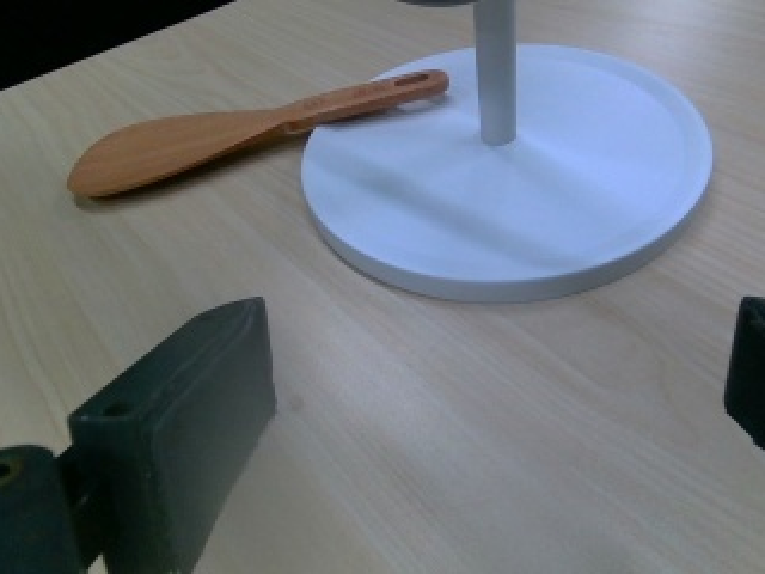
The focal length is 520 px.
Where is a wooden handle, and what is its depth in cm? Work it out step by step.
Position in the image: (374, 96)
Opposite edges: (282, 121), (446, 76)
Size in pixels = √((446 − 282)² + (121 − 76)²) = 170 px
Physical size ≈ 9.6 cm
Depth = focal length × physical size ÷ size in pixels = 520 × 9.6 ÷ 170 = 29.4 cm
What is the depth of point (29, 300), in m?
0.242
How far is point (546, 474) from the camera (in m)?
0.164
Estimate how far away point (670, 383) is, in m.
0.181
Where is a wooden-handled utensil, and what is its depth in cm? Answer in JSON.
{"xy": [163, 147], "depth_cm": 29.9}
